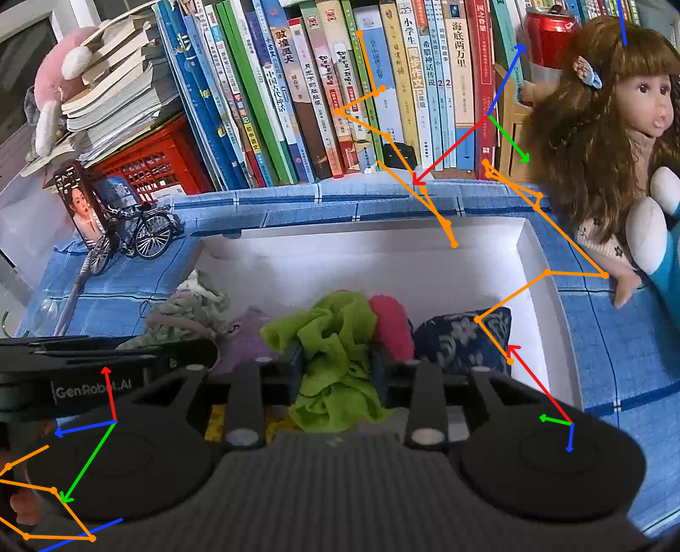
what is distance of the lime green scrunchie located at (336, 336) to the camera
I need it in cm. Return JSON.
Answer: {"value_cm": 13.5}
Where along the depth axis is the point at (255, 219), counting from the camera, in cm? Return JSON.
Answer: {"value_cm": 36.7}
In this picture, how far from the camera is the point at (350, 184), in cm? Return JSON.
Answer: {"value_cm": 36.3}
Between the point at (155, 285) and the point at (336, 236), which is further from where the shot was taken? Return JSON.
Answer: {"value": "point at (155, 285)"}
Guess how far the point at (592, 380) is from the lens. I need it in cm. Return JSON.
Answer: {"value_cm": 16.2}
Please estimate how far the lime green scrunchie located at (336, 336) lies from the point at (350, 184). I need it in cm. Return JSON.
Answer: {"value_cm": 26.3}
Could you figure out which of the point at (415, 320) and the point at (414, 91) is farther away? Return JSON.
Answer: {"value": "point at (414, 91)"}
